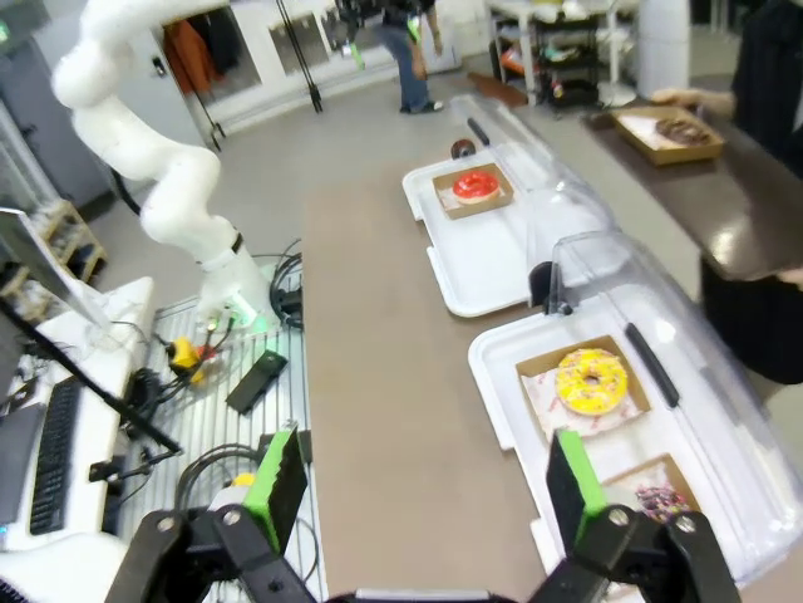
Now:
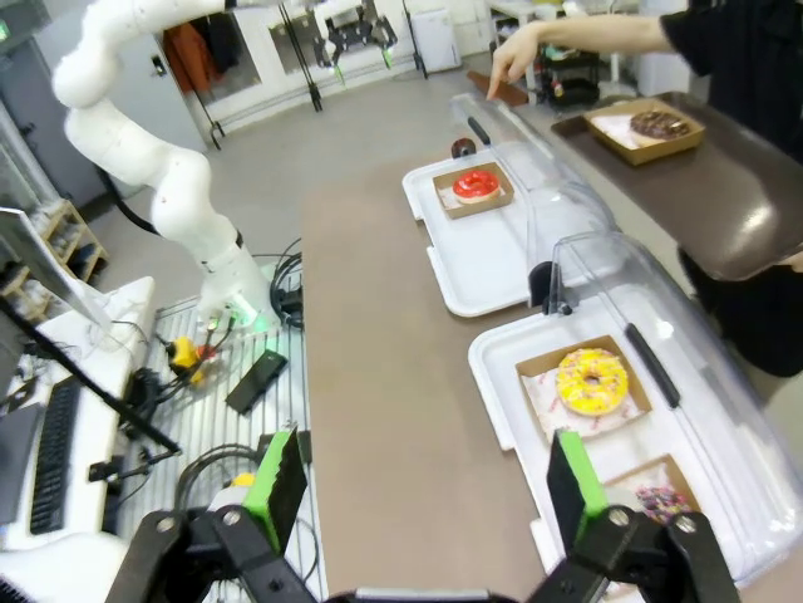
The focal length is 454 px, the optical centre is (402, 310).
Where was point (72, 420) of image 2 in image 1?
[73, 420]
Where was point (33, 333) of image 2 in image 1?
[32, 333]
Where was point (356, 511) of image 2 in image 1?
[356, 511]
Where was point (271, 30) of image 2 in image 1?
[271, 31]
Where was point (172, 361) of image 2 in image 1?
[172, 361]
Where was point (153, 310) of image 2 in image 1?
[152, 311]
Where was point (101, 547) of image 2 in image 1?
[101, 546]
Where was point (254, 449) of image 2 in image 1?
[254, 448]
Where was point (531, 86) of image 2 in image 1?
[530, 86]
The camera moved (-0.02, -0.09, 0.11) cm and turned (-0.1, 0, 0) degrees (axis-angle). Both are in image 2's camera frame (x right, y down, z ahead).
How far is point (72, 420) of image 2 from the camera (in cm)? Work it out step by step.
Same point in image 1: (73, 420)
Lens distortion: too large to triangulate
Depth ≈ 85.9 cm
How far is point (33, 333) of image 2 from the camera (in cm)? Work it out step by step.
Same point in image 1: (32, 333)
Lens distortion: too large to triangulate
Depth ≈ 47.0 cm
